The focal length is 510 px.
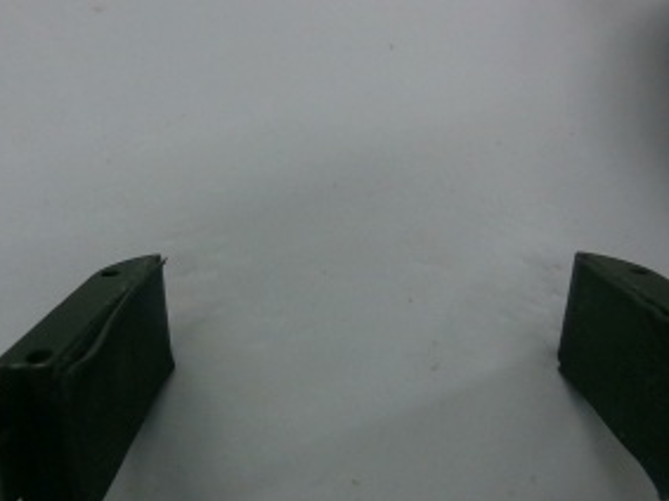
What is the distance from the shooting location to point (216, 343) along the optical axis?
0.10m

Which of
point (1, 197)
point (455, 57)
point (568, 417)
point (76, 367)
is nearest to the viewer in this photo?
point (76, 367)

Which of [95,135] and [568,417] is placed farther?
[95,135]

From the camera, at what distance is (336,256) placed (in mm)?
114

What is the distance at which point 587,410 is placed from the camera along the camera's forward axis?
0.315 feet

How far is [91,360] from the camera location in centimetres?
6.3

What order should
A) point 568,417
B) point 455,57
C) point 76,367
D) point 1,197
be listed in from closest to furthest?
point 76,367 → point 568,417 → point 1,197 → point 455,57

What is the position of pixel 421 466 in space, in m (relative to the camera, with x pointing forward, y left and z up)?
(0.093, -0.016, -0.039)

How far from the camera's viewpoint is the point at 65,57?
0.15 m

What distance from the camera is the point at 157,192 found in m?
0.12

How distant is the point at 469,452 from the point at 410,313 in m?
0.03

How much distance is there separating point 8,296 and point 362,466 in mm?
83

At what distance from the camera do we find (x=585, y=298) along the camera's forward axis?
0.266 feet

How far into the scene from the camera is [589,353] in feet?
0.27

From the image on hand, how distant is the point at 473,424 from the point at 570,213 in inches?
2.16

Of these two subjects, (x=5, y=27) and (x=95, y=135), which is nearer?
(x=95, y=135)

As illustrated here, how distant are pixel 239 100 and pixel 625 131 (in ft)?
0.33

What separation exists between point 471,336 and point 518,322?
0.01 meters

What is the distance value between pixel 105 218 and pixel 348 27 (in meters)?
0.09

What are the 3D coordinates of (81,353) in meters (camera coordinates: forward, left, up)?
(0.063, 0.031, -0.013)

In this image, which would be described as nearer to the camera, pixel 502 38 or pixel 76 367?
pixel 76 367

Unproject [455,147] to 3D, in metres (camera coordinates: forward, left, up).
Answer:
(0.129, -0.030, 0.026)

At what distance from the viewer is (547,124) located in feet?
0.44
